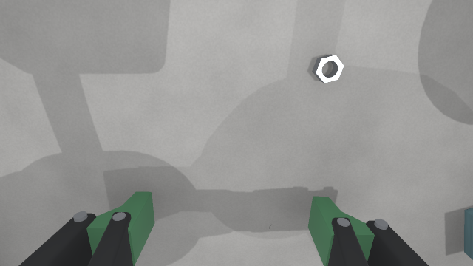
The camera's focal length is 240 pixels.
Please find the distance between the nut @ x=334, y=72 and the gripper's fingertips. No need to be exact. approx. 8 cm
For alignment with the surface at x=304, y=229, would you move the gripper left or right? right
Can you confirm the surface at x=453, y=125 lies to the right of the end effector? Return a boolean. true
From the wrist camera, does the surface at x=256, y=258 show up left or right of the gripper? right
